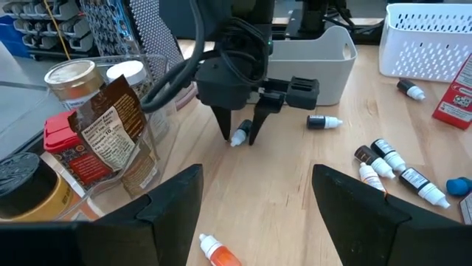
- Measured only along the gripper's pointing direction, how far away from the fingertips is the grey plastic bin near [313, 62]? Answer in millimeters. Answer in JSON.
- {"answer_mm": 227}
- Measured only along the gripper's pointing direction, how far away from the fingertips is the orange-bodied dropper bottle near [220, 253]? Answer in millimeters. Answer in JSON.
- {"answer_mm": 65}
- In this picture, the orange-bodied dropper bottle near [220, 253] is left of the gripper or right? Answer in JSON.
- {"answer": "left"}
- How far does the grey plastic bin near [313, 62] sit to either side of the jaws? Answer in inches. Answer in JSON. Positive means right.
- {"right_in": 3.5}
